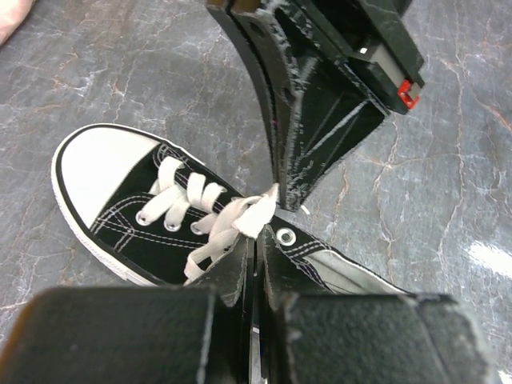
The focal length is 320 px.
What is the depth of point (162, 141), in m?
0.21
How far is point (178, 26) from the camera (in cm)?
30.5
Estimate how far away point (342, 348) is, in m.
0.03
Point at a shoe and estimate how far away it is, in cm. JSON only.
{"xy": [145, 206], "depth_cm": 18.4}
